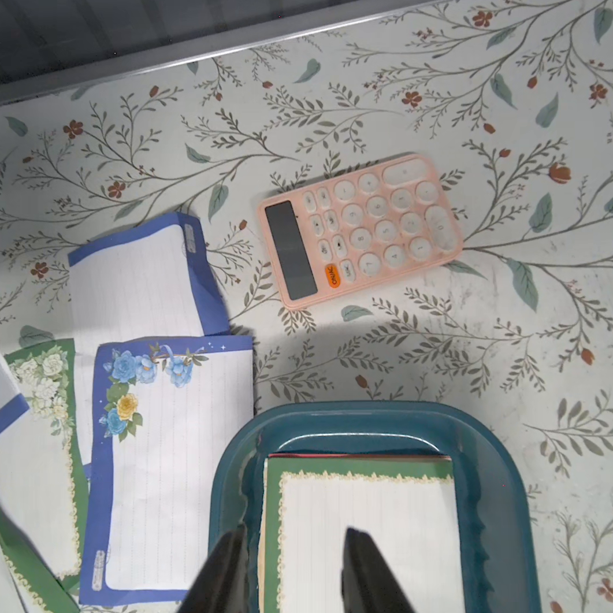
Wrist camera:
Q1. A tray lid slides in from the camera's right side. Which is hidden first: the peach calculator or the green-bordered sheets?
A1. the peach calculator

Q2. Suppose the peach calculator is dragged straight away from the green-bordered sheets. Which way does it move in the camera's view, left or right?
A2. right

